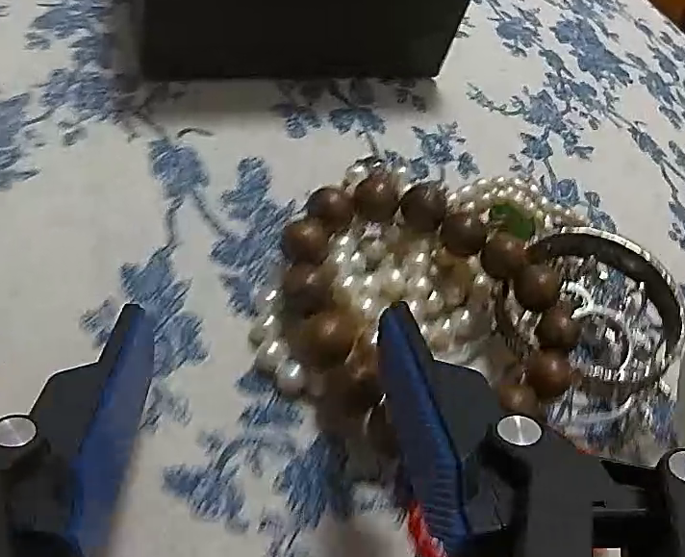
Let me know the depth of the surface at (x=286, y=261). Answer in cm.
15.8 cm
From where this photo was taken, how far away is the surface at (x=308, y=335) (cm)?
14.5 cm
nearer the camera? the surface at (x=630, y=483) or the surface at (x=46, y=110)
The surface at (x=630, y=483)
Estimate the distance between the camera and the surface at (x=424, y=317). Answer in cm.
16.1 cm
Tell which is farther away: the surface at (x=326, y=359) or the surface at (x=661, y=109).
The surface at (x=661, y=109)
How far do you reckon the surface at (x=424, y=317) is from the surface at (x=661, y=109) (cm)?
23.7 cm
